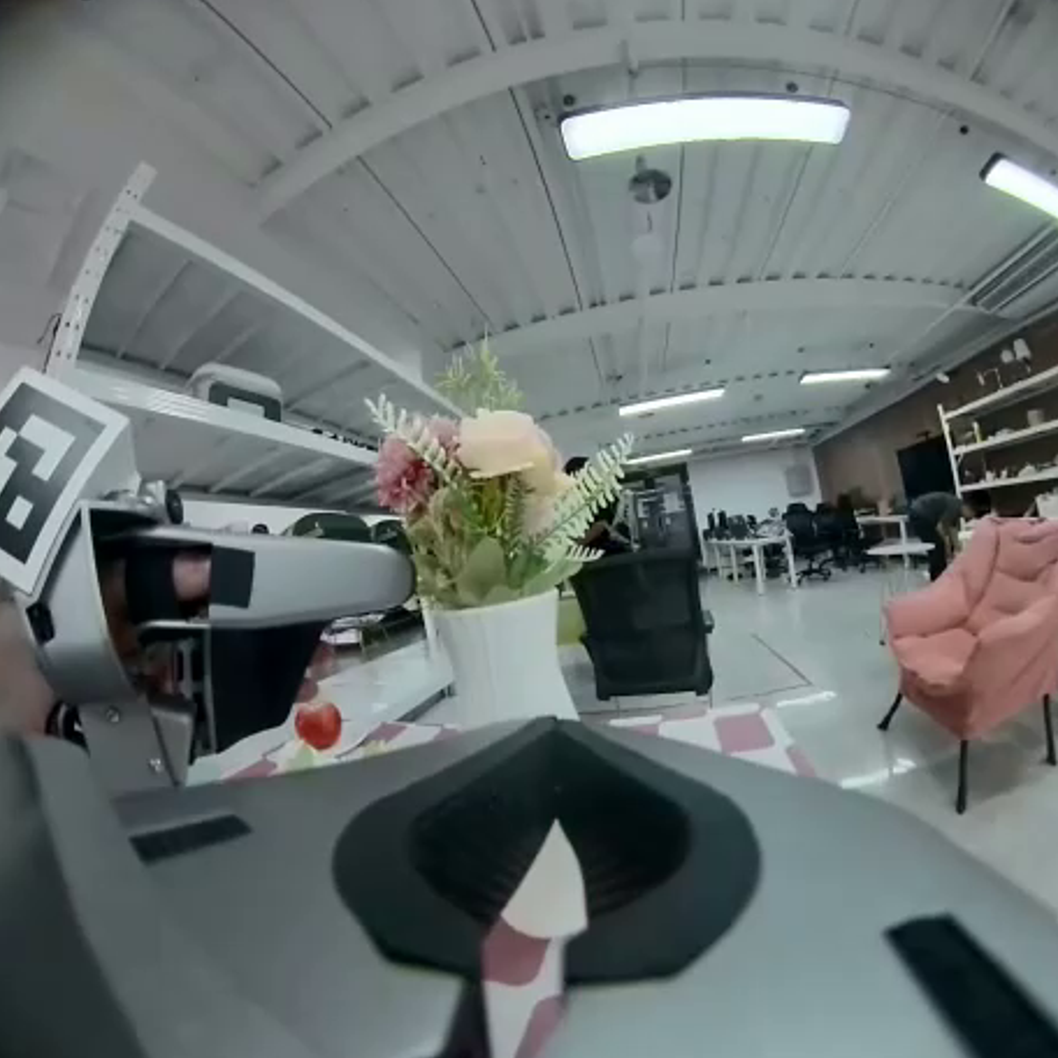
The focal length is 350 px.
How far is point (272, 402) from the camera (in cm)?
82.3
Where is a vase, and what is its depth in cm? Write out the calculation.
Position in the image: (499, 657)
Endpoints: (452, 671), (557, 654)
Size in the image = √((557 − 452)² + (671 − 654)²) = 106 px
Real size ≈ 6.0 cm
Depth = focal length × real size ÷ size in the image = 350 × 6.0 ÷ 106 = 19.8 cm
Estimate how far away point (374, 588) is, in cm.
12.7
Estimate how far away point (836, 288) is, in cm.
208.7
